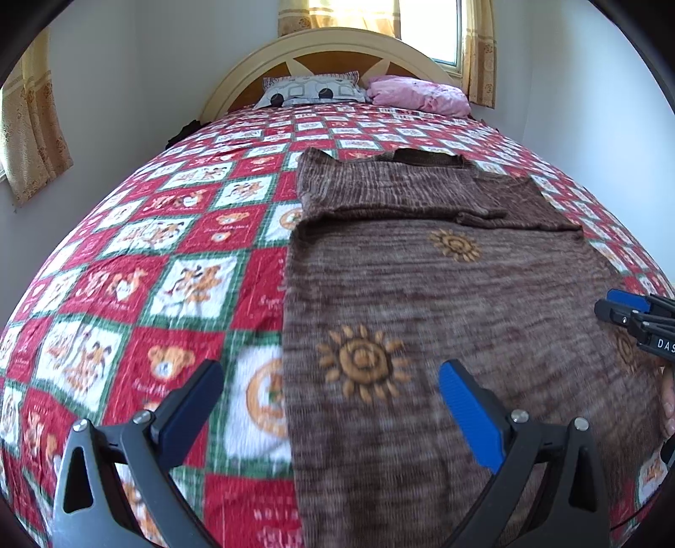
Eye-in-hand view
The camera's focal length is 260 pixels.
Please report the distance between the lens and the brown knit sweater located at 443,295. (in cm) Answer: Roughly 18.8 centimetres from the viewpoint.
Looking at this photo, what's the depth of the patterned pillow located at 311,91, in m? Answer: It's 1.105 metres away.
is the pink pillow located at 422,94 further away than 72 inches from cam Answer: no
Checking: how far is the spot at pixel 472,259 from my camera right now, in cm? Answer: Around 21.7 centimetres.
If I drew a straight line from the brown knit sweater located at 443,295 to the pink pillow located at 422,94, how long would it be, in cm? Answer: It comes to 138.2 centimetres.
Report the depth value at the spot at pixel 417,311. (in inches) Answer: 7.0 inches.
